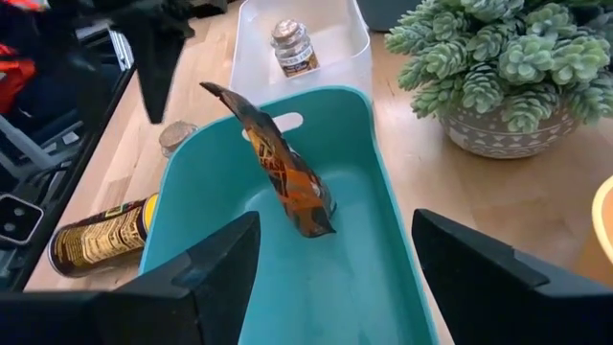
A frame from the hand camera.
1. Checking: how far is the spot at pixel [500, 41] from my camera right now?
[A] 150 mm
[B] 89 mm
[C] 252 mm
[A]
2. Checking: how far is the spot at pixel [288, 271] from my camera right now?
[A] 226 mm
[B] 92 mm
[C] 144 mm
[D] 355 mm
[A]
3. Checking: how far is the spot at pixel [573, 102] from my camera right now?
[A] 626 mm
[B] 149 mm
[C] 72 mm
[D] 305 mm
[B]
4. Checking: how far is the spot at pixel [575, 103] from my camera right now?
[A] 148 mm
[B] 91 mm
[A]
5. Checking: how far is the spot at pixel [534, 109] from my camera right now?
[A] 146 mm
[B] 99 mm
[A]
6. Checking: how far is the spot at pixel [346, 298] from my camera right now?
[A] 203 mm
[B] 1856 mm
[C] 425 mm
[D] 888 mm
[A]
